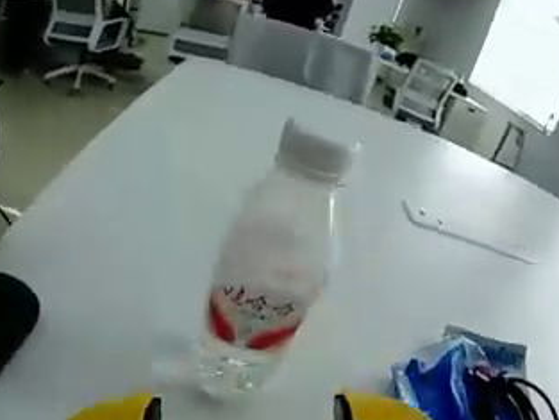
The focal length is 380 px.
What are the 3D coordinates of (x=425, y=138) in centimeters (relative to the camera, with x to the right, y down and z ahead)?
(42.1, -20.7, 101.4)

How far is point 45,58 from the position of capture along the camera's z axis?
96.38 inches

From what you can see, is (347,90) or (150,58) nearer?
(347,90)

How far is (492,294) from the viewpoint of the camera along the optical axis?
1.439 ft

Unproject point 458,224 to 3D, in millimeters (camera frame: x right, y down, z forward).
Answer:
(300, 20, 582)

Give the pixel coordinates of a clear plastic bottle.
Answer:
(270, 276)

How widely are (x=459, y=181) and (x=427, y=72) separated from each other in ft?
9.248

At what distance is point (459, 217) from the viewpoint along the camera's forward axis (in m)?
0.611

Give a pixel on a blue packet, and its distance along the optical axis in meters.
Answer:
(447, 394), 0.235 meters

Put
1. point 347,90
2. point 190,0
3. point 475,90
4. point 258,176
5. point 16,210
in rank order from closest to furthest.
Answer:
point 258,176 < point 347,90 < point 16,210 < point 190,0 < point 475,90

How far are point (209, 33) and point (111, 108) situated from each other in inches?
33.10

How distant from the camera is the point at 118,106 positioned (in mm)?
2375

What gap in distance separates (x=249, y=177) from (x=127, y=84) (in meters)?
2.789

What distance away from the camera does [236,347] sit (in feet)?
0.605

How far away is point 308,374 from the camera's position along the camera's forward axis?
25.8 centimetres

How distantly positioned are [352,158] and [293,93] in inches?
32.19

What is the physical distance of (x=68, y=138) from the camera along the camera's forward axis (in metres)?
1.845

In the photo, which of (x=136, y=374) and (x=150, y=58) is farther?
(x=150, y=58)

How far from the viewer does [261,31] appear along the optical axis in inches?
41.16
